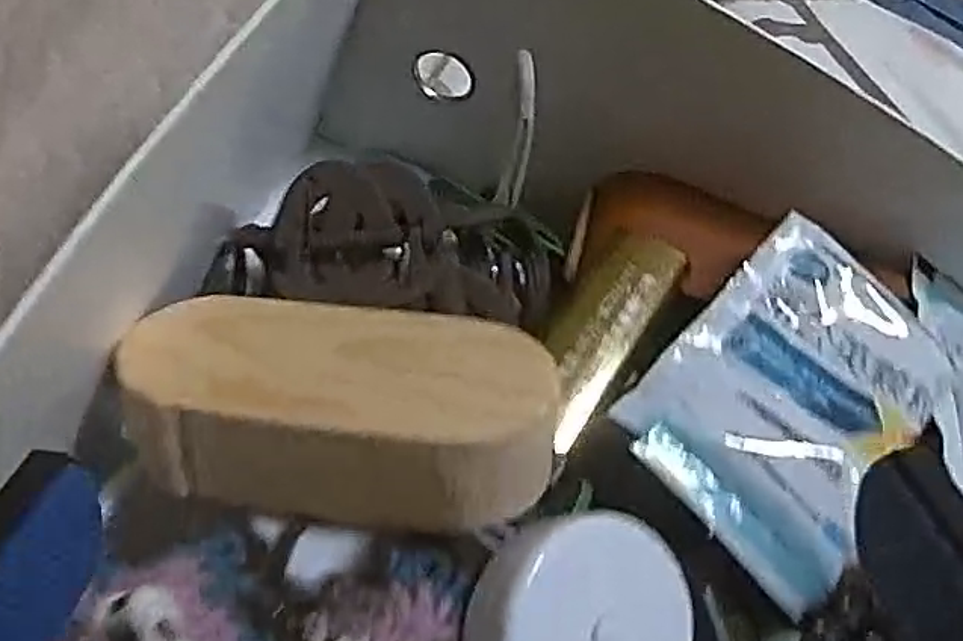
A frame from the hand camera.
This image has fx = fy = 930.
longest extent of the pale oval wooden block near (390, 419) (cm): 8
